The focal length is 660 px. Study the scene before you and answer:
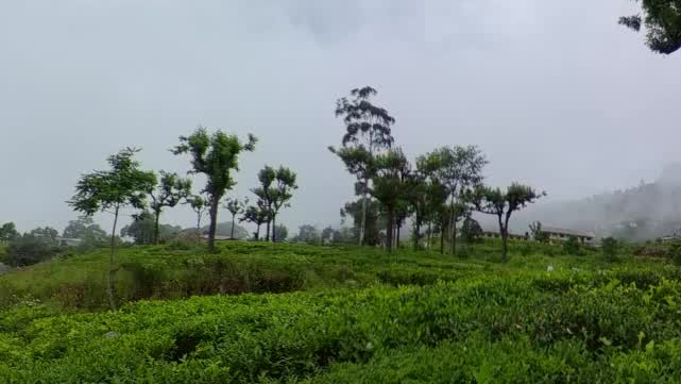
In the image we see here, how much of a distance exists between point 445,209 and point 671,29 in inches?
1256

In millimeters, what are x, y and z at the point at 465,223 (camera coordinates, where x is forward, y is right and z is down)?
(49883, 9657, 2498)

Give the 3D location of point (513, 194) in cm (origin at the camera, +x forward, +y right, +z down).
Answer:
(4054, 1085, 18)

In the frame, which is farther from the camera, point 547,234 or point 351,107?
point 547,234

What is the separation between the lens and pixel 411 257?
32789 mm

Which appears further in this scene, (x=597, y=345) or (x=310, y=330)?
(x=310, y=330)

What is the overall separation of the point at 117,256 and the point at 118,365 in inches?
899

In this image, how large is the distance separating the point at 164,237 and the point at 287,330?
62450 millimetres

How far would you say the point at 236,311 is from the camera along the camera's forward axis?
7.15m

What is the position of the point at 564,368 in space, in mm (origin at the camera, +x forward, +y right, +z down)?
(2467, 879, 691)

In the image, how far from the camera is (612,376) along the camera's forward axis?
2.42 metres

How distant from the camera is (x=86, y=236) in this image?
7163 cm

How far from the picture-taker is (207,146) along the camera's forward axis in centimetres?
3266

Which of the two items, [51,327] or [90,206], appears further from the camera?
[90,206]

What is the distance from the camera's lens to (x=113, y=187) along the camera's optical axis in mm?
16306

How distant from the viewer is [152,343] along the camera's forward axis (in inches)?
223

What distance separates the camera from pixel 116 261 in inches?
899

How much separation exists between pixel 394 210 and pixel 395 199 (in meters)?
4.79

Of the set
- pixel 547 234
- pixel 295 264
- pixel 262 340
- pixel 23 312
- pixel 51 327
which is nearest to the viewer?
pixel 262 340

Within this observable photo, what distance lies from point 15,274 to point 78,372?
19.2 meters

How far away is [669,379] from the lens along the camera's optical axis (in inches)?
89.4

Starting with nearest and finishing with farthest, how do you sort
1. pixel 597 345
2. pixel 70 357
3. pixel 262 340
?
1. pixel 597 345
2. pixel 262 340
3. pixel 70 357

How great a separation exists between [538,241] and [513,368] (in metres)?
51.8
